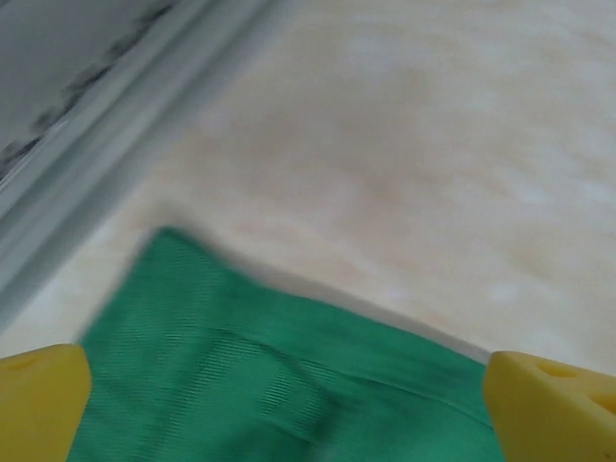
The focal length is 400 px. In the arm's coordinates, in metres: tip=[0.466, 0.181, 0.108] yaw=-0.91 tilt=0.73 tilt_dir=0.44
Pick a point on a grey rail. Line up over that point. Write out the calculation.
Grey rail: pixel (98, 107)
Going straight down, the gripper lands at: (252, 348)
Gap right in the image ≈ -0.082 m
Gap up in the image ≈ 0.122 m
Image right, in the arm's axes = (cos(yaw), sin(yaw)) = (cos(-0.91), sin(-0.91)) = (0.614, -0.790)
Image up, in the arm's axes = (-sin(yaw), cos(yaw)) = (0.790, 0.614)
Move = gap right * image right + gap up * image up = -0.082 * (0.614, -0.790) + 0.122 * (0.790, 0.614) = (0.046, 0.140) m
New position = tip + move = (0.466, 0.181) + (0.046, 0.140) = (0.512, 0.321) m
Distance to move = sqrt(0.046^2 + 0.140^2) = 0.147 m
Already lined up (within 0.02 m)? 0.147 >= 0.02, so no
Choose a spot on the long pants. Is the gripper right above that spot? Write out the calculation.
Long pants: pixel (272, 371)
Going straight down, the gripper lands at: (252, 348)
Gap right in the image ≈ 0.010 m
Gap up in the image ≈ -0.010 m
Image right, in the arm's axes = (cos(yaw), sin(yaw)) = (cos(-0.91), sin(-0.91)) = (0.614, -0.790)
Image up, in the arm's axes = (-sin(yaw), cos(yaw)) = (0.790, 0.614)
Move = gap right * image right + gap up * image up = 0.010 * (0.614, -0.790) + (-0.010) * (0.790, 0.614) = (-0.002, -0.014) m
New position = tip + move = (0.466, 0.181) + (-0.002, -0.014) = (0.464, 0.167) m
Distance to move = sqrt((-0.002)^2 + (-0.014)^2) = 0.014 m
Lined up (within 0.02 m)? 0.014 < 0.02, so yes
